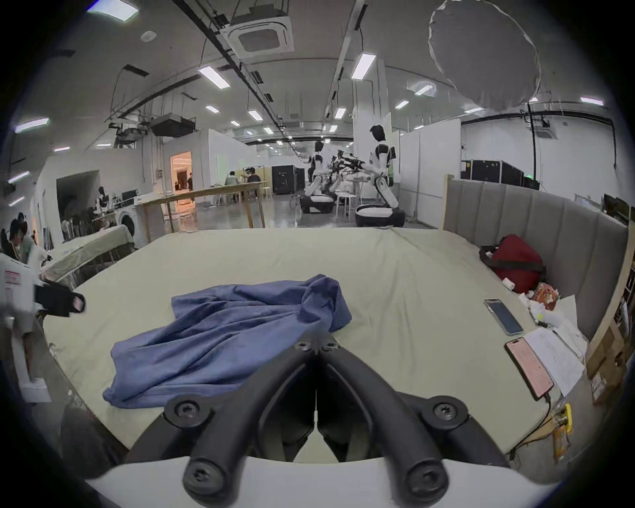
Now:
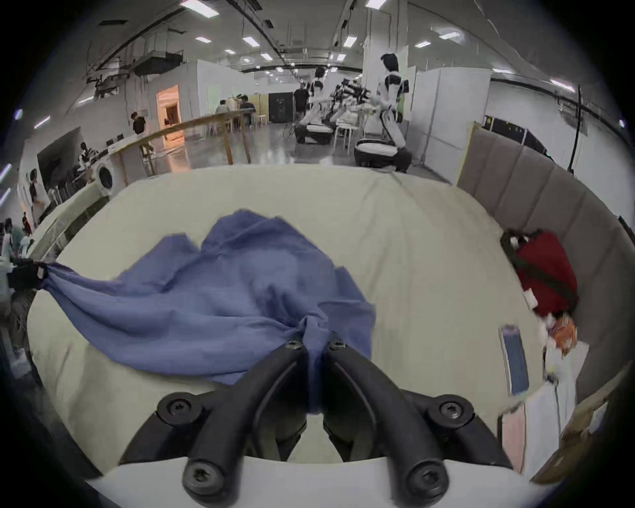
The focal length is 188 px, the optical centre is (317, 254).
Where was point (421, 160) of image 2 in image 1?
[414, 217]
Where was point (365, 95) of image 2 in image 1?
[360, 166]
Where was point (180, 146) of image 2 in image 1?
[191, 211]
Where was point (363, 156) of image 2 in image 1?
[364, 220]
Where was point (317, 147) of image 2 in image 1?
[321, 216]
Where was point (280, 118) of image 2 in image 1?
[283, 190]
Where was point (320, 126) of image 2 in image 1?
[322, 196]
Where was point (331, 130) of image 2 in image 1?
[332, 199]
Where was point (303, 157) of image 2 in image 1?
[309, 225]
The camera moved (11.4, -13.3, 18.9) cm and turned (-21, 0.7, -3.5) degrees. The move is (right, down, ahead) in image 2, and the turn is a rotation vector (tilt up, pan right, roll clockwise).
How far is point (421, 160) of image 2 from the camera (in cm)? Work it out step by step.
Match in image 1: (414, 217)
Lens distortion: too large to triangulate
Depth by eye ≈ 257.4 cm
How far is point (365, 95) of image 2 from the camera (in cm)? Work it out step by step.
Match in image 1: (360, 166)
Lens distortion: too large to triangulate
Depth by eye ≈ 143.9 cm
